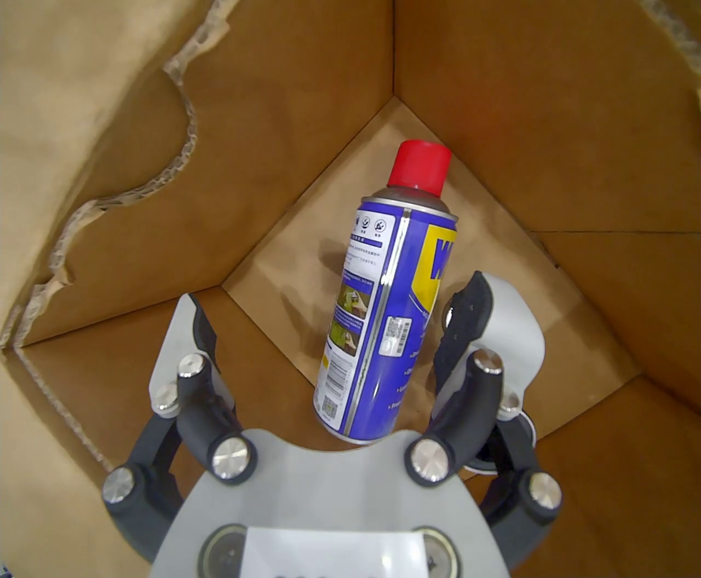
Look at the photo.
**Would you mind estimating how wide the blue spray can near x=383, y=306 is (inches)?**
2.3

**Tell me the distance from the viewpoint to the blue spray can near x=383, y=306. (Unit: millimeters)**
150

